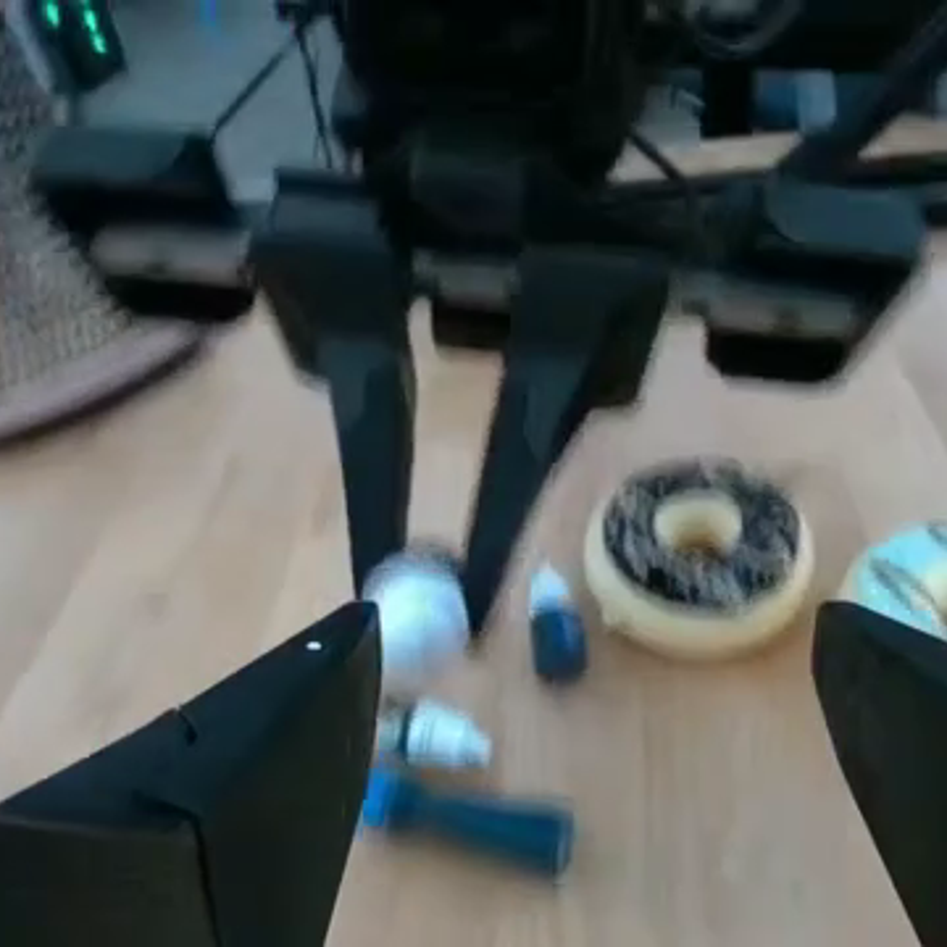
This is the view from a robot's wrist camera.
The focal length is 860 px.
[request] How far in front of the tool tip does the small bottle seen at 553,619 sit along the approach axis, ignoring sideways offset (mm)? Answer in a sentence.
[reply] Depth-wise, along the approach, the small bottle seen at 553,619 lies in front of the fingers by 168 millimeters.
